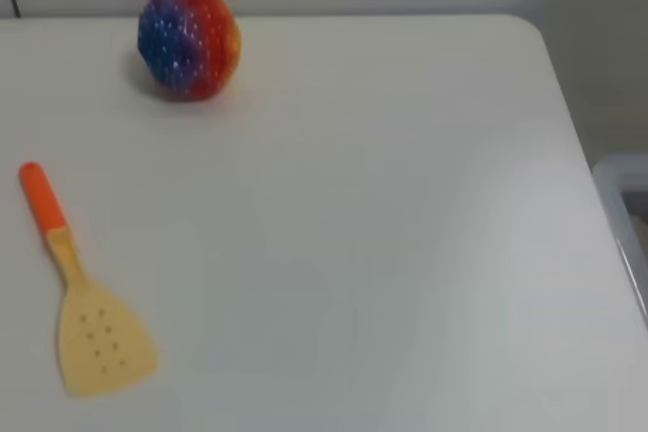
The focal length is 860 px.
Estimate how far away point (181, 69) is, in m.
0.545
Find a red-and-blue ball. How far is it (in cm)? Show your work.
Pixel: (188, 37)
Opposite edges: (147, 64), (233, 21)
Apparent size = √((233 − 147)² + (64 − 21)²) = 96 px
Actual size ≈ 6.1 cm
Depth = focal length × actual size / apparent size = 860 × 6.1 / 96 = 54.6 cm
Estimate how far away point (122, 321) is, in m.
0.481
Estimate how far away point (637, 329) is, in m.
0.506
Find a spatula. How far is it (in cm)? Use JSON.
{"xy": [106, 350], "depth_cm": 47.0}
